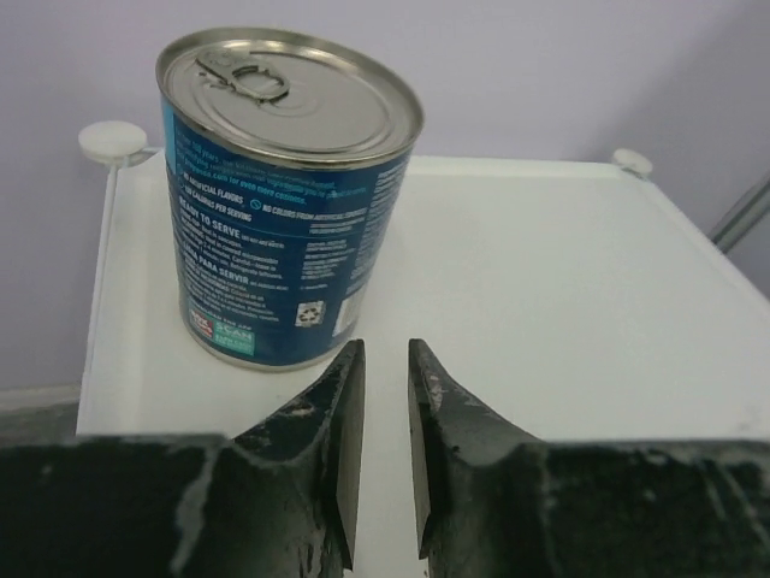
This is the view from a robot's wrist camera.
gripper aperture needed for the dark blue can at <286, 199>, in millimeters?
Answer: 78 mm
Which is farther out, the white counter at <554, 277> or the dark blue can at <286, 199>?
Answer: the white counter
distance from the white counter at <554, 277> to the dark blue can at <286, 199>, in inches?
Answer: 8 in
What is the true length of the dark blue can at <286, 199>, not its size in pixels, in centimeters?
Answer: 13 cm
